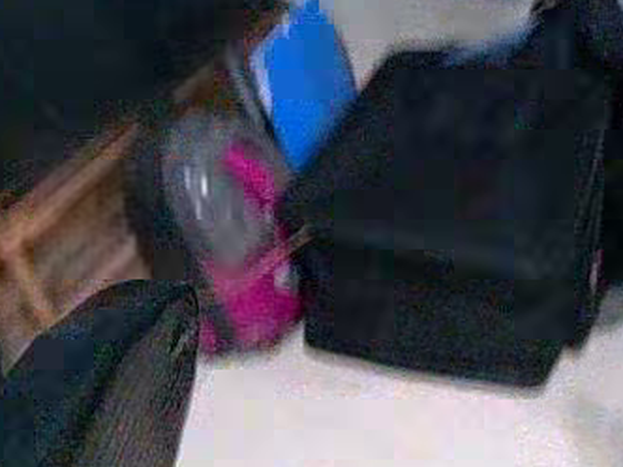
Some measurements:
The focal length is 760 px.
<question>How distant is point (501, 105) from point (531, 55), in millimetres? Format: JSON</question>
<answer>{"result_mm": 109}</answer>
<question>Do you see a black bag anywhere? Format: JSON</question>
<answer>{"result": true}</answer>
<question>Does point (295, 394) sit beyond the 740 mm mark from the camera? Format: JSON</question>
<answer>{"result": true}</answer>
